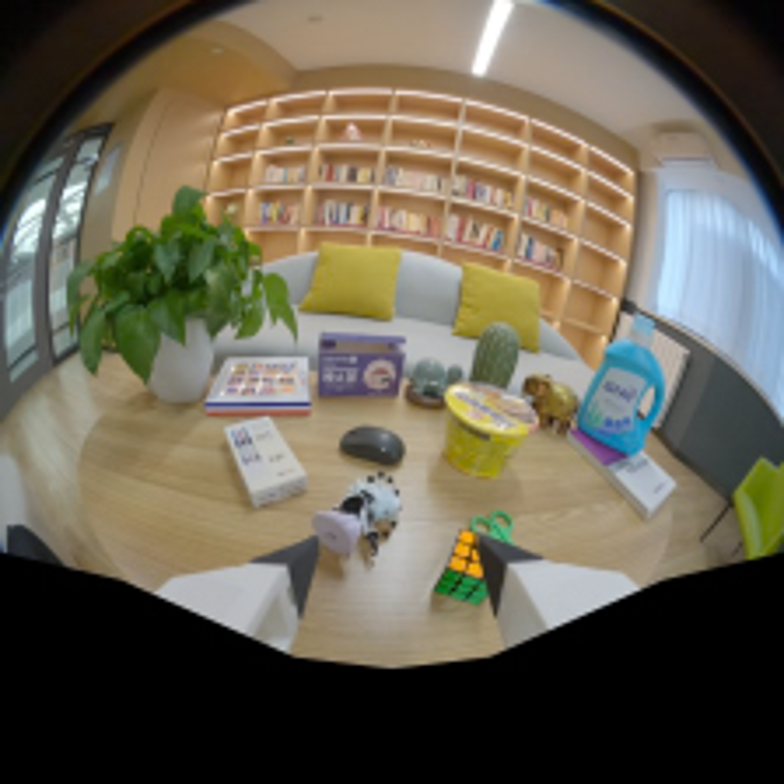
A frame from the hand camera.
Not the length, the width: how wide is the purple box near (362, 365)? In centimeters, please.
Roughly 10.8 centimeters.
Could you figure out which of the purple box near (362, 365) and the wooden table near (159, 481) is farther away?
The purple box.
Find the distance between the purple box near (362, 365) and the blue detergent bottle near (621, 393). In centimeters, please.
Roughly 51.3 centimeters.
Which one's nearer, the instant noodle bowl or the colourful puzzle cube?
The colourful puzzle cube.
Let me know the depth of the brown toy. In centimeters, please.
Roughly 54.7 centimeters.
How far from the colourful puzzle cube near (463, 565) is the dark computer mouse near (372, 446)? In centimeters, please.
Roughly 22.4 centimeters.
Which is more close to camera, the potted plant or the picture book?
The potted plant.
